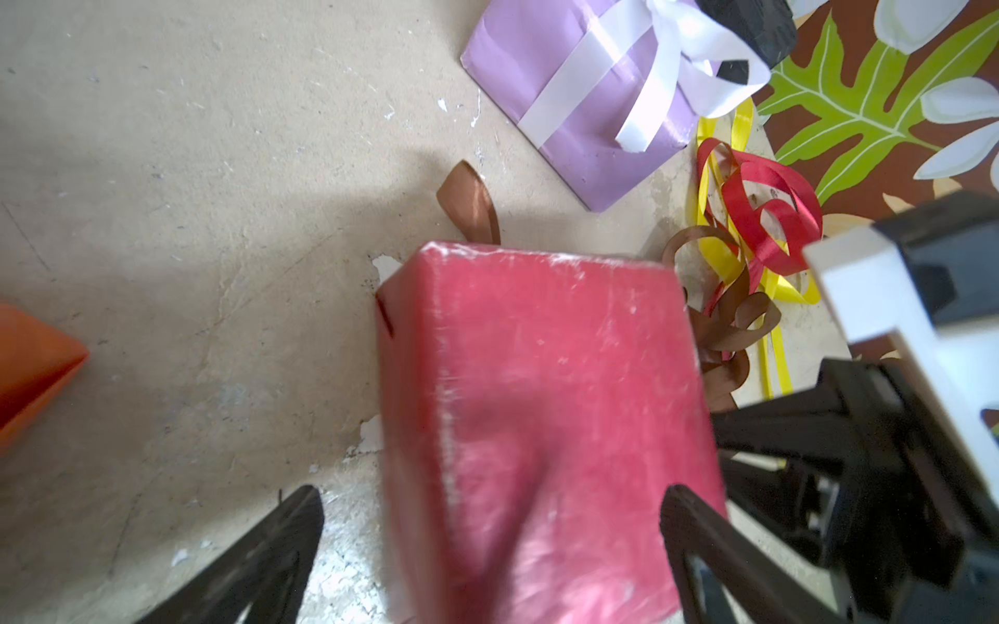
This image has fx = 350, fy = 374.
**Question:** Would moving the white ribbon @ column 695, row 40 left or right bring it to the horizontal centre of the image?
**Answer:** left

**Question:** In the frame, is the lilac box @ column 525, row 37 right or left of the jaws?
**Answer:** right

